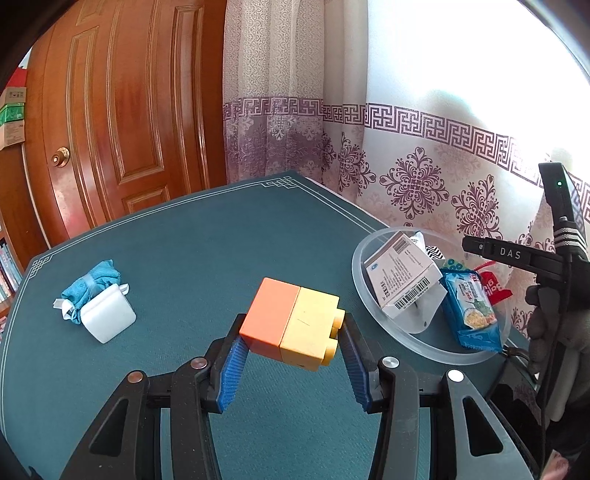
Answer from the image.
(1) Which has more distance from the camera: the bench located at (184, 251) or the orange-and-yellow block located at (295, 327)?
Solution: the bench
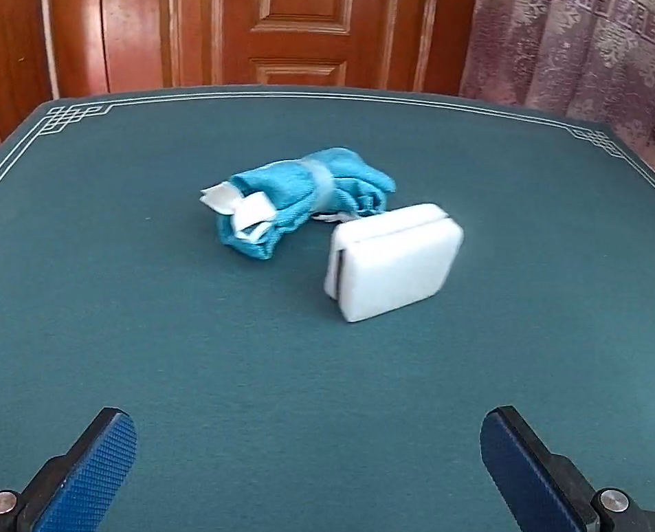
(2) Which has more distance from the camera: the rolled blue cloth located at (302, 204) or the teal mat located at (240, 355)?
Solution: the rolled blue cloth
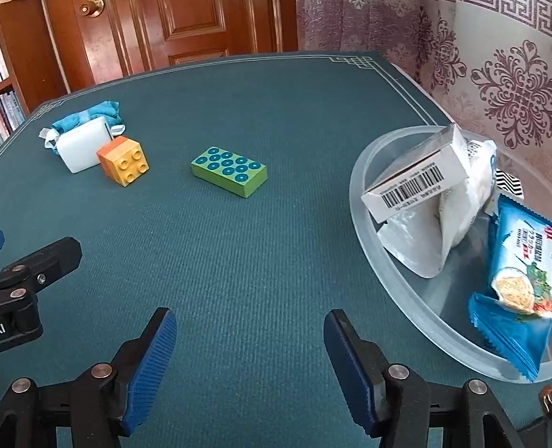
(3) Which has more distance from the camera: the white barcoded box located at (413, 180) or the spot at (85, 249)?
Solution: the spot at (85, 249)
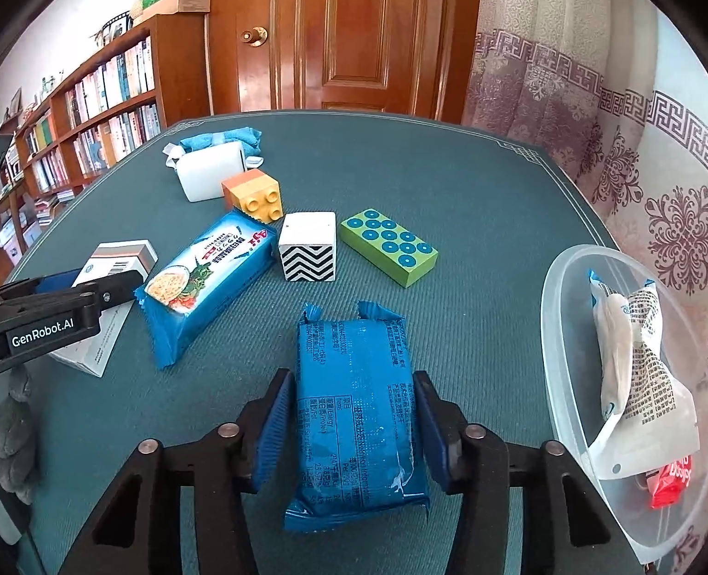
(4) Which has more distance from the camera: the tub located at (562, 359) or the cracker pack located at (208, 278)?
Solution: the cracker pack
